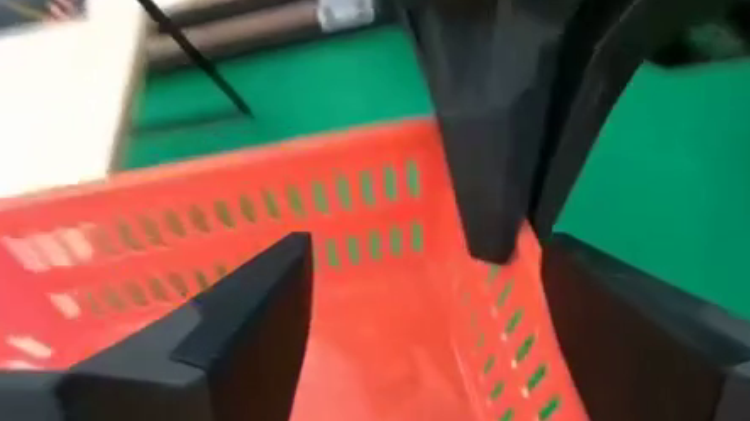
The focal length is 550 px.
Give the two-axis move, ignoring depth, that centers the gripper on the orange basket at (39, 274). In centimetres, please. Number only. Use signs: + is right and down.

-12.5, 4.1

Report the distance the orange basket at (39, 274) lies ahead of the fingertips along the gripper's heading. In centimetres, please. Number only.

6.4

